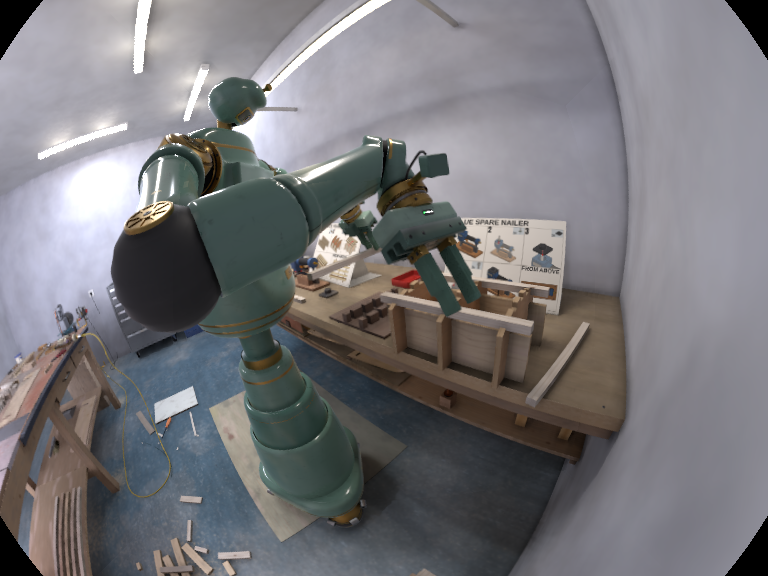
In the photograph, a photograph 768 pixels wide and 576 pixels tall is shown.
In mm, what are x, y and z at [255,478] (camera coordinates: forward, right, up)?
(1043, -669, -992)

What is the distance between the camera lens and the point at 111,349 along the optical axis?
219.7 centimetres

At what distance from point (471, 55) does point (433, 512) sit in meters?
1.885

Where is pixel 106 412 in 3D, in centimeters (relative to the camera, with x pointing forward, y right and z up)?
(132.8, -257.1, -115.4)

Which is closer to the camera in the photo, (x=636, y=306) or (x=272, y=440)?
(x=636, y=306)

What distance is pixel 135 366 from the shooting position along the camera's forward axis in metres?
2.106

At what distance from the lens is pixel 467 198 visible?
3.385ft

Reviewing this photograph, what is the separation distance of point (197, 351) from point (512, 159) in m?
3.193

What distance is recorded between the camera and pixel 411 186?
0.979ft

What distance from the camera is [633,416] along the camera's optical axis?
0.882 ft

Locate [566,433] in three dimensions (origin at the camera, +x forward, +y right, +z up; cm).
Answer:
(65.2, 60.2, -48.0)

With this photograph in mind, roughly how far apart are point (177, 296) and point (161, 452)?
198.3 cm

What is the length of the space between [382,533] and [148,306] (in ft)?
3.937

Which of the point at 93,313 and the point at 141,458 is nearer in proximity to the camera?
the point at 141,458

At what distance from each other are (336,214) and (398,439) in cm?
137.1

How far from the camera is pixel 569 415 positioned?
0.387 m

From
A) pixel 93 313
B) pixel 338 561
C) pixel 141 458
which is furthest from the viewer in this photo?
pixel 93 313

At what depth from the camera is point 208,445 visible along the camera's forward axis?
48.53 inches

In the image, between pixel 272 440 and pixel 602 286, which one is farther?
pixel 602 286

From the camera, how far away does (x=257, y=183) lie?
17.1cm

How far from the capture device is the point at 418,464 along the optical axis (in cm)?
111.1

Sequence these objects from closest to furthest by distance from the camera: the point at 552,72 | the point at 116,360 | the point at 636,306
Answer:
the point at 636,306 → the point at 552,72 → the point at 116,360

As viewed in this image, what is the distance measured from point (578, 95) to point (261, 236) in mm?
1045
